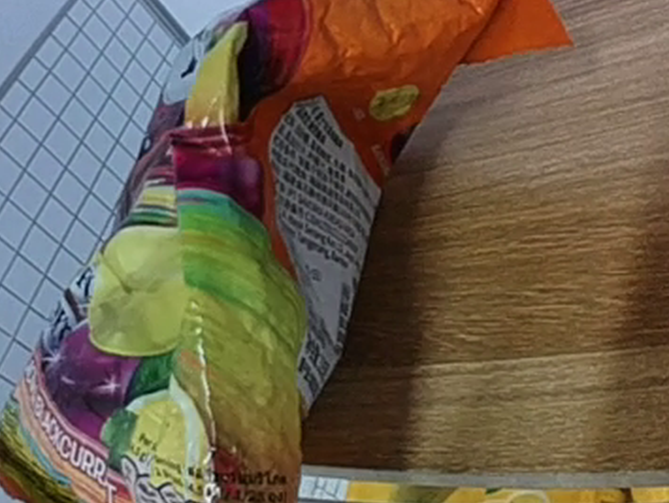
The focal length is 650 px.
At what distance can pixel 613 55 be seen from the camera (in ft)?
0.487

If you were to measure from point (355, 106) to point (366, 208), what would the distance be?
23mm

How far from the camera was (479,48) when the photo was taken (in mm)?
131

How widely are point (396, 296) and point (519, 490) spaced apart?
0.052m

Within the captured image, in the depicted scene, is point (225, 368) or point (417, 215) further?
point (417, 215)

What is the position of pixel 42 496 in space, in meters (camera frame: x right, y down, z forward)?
(-0.066, 0.058, 0.133)

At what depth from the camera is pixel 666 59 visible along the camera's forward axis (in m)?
0.138

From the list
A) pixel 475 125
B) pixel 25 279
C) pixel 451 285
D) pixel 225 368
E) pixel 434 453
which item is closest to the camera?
pixel 225 368

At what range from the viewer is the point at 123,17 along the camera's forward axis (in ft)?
0.821

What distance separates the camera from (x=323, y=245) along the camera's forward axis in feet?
0.401

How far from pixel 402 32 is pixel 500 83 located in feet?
0.202

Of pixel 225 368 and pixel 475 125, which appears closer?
pixel 225 368

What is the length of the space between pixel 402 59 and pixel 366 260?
0.053 meters

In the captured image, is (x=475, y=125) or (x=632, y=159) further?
(x=475, y=125)

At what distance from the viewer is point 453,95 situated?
174mm

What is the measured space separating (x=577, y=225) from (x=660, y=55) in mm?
52

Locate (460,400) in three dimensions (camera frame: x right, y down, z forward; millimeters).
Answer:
(24, 28, 119)

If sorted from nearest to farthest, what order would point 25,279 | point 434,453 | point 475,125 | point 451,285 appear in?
1. point 434,453
2. point 451,285
3. point 475,125
4. point 25,279

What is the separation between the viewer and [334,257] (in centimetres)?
12.6

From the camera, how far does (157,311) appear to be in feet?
0.304

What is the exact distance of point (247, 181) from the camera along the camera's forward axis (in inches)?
3.75

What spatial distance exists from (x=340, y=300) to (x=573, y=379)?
1.88 inches

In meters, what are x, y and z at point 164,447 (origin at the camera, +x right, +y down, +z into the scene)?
(-0.023, 0.028, 0.086)
